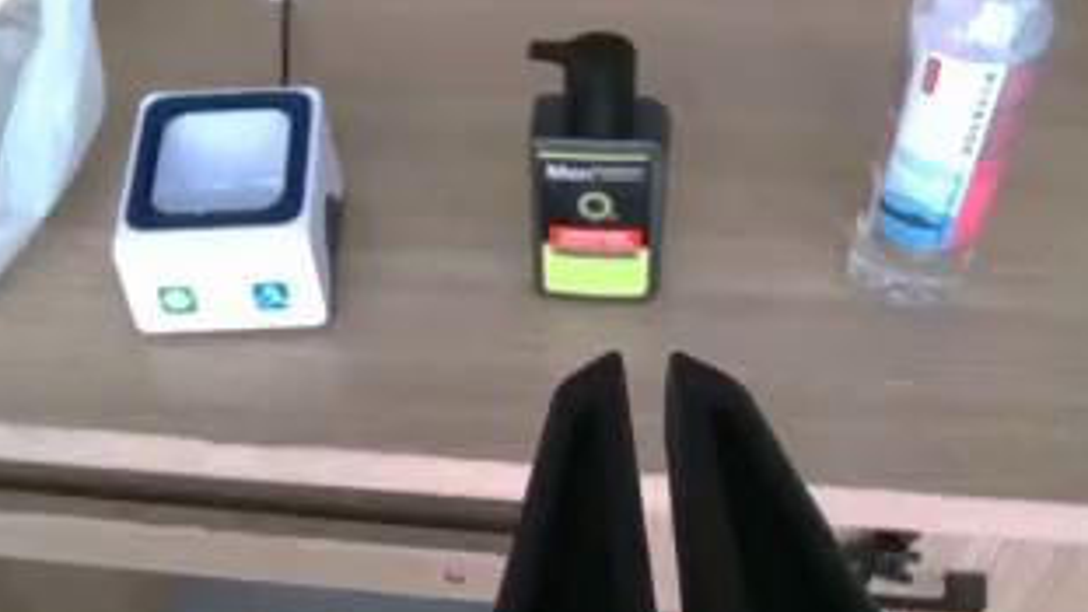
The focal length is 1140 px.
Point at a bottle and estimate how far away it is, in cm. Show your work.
Pixel: (981, 19)
Edge pixels: (907, 84), (1016, 111)
Apparent size = sqrt((1016 - 907)^2 + (111 - 84)^2) = 112 px
Physical size: about 4.7 cm
Distance from the camera = focal length * physical size / apparent size = 1140 * 4.7 / 112 = 47.8 cm
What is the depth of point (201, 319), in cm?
56.7
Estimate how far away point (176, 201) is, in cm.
55.1
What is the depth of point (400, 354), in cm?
56.9
